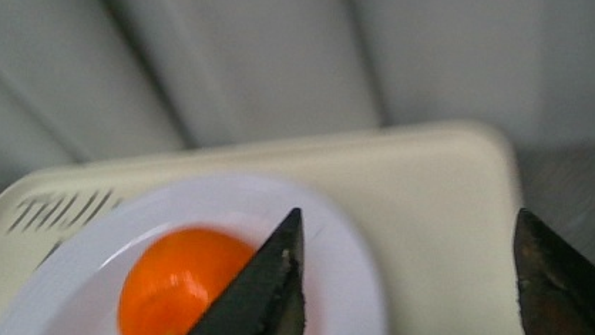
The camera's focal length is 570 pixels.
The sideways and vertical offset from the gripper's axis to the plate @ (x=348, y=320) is 1.0 centimeters left and 17.1 centimeters down.
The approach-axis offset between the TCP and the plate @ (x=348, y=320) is 11.5 centimeters.
